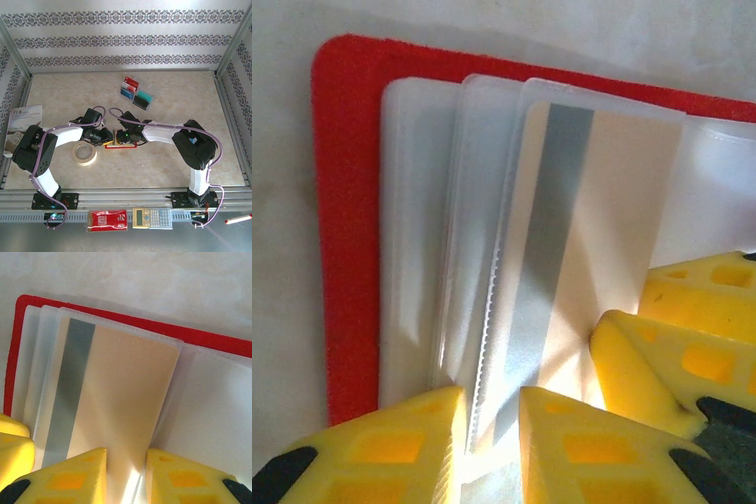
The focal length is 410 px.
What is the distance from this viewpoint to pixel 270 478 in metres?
0.05

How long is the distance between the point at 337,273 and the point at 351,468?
0.104 ft

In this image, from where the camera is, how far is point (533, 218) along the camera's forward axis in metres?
0.08

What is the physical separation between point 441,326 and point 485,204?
0.084ft

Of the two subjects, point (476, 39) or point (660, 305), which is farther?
point (660, 305)

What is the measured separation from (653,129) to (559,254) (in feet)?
0.12

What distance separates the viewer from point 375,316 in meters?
0.08

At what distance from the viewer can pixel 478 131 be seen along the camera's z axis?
0.07 metres

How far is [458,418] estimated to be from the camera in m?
0.08

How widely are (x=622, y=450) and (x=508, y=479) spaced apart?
0.251 feet

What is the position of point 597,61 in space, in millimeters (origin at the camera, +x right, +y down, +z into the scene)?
(22, -45, 98)

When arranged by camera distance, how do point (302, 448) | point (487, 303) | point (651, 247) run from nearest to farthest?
point (302, 448) < point (487, 303) < point (651, 247)

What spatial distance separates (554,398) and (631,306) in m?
0.05

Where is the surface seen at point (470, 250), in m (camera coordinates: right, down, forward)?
(-0.006, 0.000, 0.078)

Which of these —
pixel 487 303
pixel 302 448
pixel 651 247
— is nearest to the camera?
pixel 302 448

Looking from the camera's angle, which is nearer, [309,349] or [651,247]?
[309,349]

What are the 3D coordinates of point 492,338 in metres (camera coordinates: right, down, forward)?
(-0.002, 0.019, 0.090)

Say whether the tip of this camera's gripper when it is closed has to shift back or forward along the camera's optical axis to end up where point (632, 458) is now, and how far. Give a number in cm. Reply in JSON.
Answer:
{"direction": "back", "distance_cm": 3.0}

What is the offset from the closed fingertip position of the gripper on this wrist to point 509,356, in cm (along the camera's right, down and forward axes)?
(0.4, -1.1, 0.1)

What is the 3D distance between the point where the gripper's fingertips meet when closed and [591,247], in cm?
4.3

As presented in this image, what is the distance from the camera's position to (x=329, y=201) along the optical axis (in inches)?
2.65

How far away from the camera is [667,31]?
0.362 feet

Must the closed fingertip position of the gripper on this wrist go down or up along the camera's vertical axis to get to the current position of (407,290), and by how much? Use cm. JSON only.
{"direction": "up", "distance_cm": 2.8}

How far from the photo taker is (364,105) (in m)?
0.07

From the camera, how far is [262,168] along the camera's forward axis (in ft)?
0.21

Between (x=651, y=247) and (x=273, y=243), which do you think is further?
(x=651, y=247)

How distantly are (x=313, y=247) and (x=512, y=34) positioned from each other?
5.7cm
